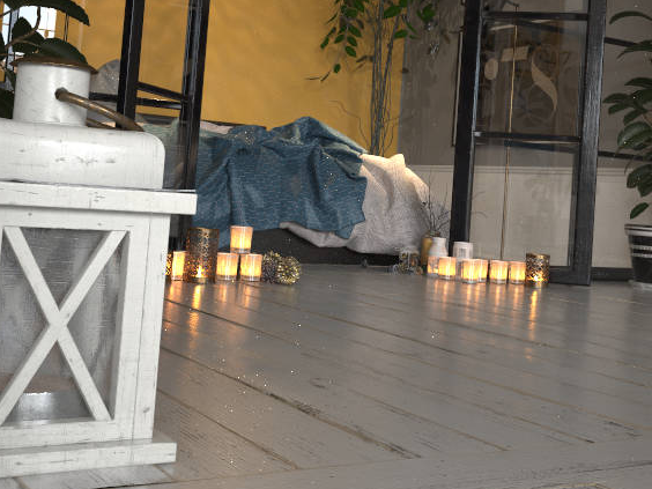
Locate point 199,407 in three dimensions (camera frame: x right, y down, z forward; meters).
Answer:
(-0.19, 0.24, 1.59)

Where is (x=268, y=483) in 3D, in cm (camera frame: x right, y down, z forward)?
(-6, 27, 120)

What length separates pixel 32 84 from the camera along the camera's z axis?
1.26m

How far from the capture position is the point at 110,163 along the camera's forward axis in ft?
4.03

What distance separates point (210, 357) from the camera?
205 centimetres

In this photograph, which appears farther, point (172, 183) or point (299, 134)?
point (299, 134)

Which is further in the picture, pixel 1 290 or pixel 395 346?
pixel 395 346

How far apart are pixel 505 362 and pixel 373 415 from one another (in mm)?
704

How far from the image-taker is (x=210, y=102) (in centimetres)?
687

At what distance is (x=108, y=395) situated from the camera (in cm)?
127

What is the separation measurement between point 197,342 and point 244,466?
0.97 meters

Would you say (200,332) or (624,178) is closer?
(200,332)

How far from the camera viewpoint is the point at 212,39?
6834 millimetres

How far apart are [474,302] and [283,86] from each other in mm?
3900

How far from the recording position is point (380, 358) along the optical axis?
217 cm

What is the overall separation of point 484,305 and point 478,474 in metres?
2.18

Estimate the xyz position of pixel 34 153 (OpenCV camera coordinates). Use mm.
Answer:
(-330, -105, 1184)

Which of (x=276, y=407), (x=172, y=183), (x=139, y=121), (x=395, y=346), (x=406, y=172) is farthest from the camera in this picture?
(x=406, y=172)

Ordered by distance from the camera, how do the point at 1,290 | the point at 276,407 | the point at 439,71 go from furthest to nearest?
the point at 439,71 > the point at 276,407 > the point at 1,290

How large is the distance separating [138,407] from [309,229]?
347 cm

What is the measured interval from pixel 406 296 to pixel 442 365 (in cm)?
148

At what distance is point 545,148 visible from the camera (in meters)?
4.53

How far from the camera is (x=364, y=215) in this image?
190 inches
